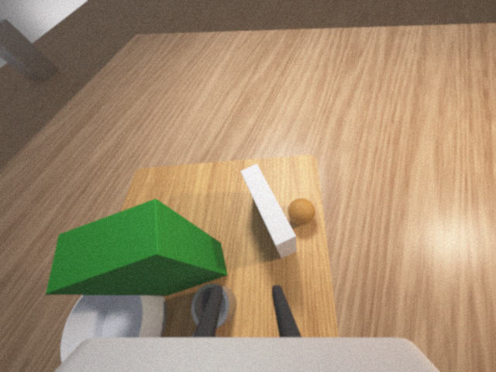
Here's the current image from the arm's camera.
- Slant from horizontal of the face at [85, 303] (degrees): 88 degrees
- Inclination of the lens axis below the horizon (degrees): 59 degrees
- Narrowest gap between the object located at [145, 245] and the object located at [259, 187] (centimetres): 7.8 cm
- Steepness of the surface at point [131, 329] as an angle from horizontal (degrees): 0 degrees
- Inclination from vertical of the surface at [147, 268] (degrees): 0 degrees
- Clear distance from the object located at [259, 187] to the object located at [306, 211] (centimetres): 1.2 cm
